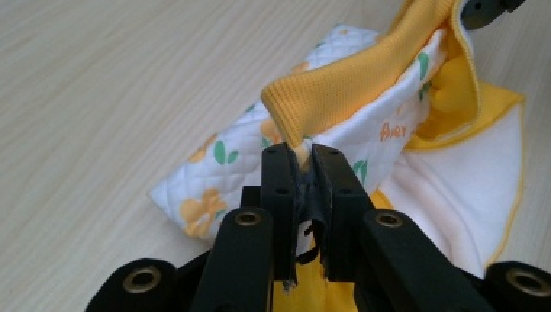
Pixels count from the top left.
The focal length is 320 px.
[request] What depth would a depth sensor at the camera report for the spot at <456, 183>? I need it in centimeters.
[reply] 20.5 cm
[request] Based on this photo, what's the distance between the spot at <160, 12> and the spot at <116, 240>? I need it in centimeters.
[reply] 20.8 cm
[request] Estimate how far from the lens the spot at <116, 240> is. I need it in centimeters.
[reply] 18.7 cm
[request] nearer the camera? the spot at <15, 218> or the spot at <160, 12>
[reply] the spot at <15, 218>
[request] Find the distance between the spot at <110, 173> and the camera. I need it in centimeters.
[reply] 20.8 cm
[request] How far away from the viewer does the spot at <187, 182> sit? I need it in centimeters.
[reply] 17.6 cm
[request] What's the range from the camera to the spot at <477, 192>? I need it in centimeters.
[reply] 20.2 cm
